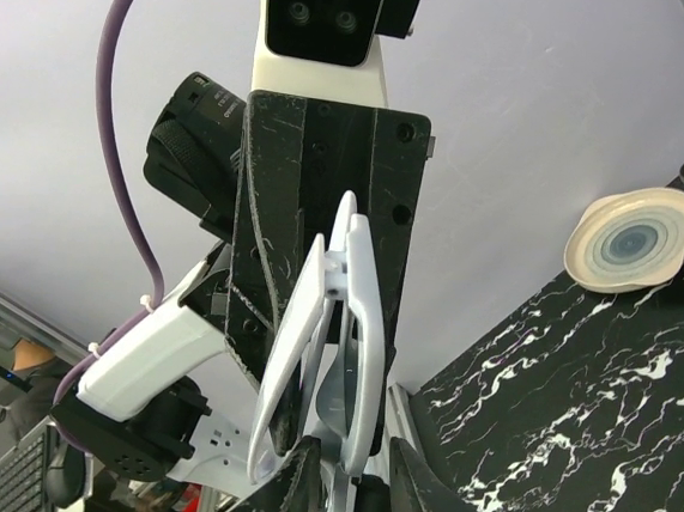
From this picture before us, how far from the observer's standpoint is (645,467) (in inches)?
1.18

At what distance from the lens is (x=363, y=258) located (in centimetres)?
11.2

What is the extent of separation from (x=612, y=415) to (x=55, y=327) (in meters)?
0.69

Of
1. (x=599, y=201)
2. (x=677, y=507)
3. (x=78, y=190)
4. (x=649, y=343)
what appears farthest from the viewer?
(x=599, y=201)

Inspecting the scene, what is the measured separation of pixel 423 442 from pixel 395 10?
0.15 m

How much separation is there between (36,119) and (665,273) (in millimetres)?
687

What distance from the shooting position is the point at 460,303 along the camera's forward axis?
647mm

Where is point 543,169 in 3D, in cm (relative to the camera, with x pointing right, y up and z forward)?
(24.8, 10.7, 56.7)

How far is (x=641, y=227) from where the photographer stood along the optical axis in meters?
0.54

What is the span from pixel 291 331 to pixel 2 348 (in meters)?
0.60

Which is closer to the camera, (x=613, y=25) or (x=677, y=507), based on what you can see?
(x=677, y=507)

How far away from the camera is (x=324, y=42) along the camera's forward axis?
16.6 centimetres

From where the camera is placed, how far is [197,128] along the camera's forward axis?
9.82 inches

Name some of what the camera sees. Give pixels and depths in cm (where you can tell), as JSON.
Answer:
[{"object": "folded sunglasses", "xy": [345, 311]}, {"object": "pale striped plate", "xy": [634, 242], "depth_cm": 54.0}]

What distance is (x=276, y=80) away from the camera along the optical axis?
0.532 ft

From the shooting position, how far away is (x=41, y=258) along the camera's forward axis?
569 mm

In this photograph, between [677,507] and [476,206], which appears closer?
[677,507]

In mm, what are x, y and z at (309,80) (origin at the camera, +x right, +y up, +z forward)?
(-11, 62, 165)
